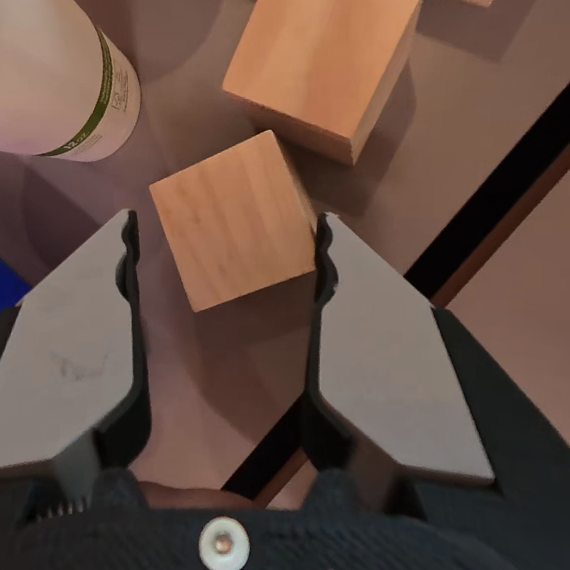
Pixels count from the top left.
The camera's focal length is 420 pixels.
camera proximity the surface at (465, 266) vs the small wooden cube at (232, 218) = The small wooden cube at (232, 218)
estimated depth of the surface at (415, 260) = 18.7 cm
depth margin the surface at (466, 38) over the surface at (270, 145) = 3.2 cm
the surface at (465, 266)–the small wooden cube at (232, 218) distance = 10.2 cm
distance the surface at (270, 145) to the surface at (139, 280) = 10.7 cm
depth reading for the surface at (139, 280) = 20.9 cm
estimated depth of the surface at (381, 483) = 7.0 cm
